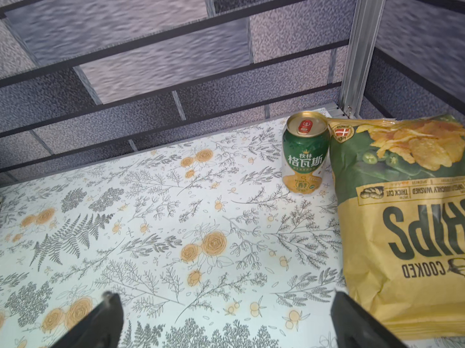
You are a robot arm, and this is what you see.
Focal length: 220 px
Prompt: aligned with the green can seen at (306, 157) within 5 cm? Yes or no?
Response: no

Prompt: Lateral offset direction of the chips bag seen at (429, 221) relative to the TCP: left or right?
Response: right

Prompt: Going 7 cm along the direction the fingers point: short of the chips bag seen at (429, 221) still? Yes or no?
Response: yes

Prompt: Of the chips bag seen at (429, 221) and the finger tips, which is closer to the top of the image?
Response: the chips bag seen at (429, 221)

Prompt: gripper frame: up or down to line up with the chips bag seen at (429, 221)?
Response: down

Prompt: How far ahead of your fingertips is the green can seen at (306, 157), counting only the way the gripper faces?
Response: about 0.219 m

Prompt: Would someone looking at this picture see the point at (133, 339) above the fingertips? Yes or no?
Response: no

